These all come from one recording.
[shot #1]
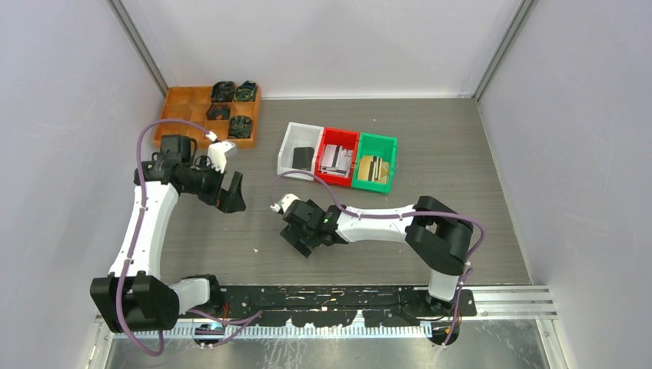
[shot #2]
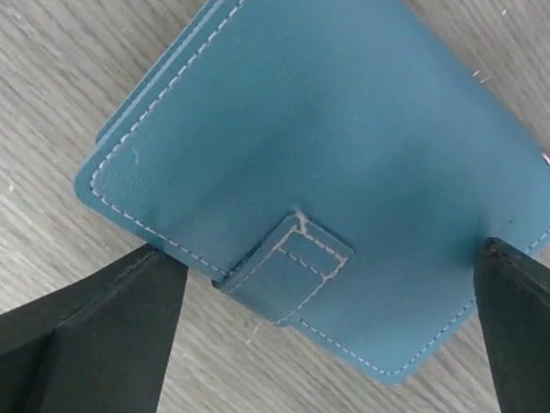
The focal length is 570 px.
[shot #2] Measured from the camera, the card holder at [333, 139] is 12.5 centimetres away.
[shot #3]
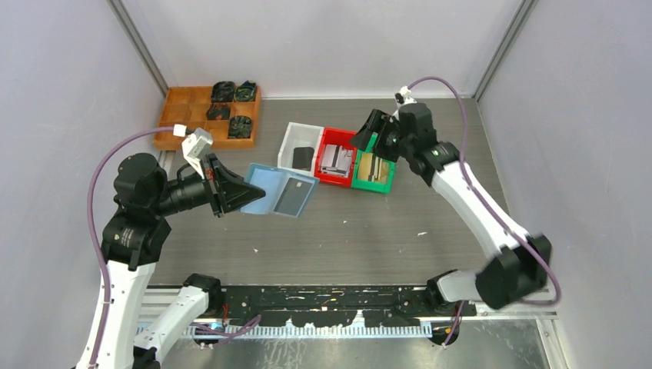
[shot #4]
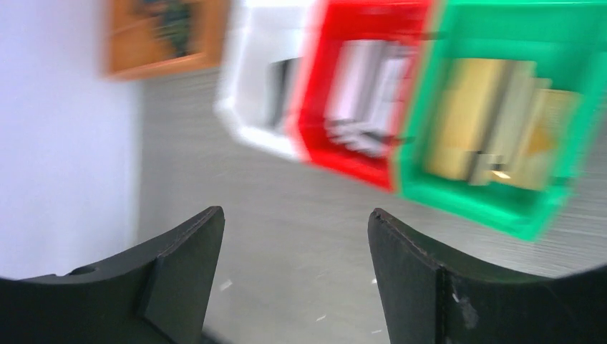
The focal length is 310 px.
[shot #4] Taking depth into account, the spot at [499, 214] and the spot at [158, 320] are 27.1 centimetres apart.
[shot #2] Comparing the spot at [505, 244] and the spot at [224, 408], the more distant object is the spot at [224, 408].
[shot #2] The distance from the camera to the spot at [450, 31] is 14.0 centimetres.
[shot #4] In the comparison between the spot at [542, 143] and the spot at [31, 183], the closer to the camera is the spot at [542, 143].
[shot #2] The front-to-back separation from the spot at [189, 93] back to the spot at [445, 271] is 2.1 centimetres.
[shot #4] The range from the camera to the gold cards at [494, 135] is 28.5 centimetres.
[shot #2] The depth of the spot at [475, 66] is 14.4 centimetres.
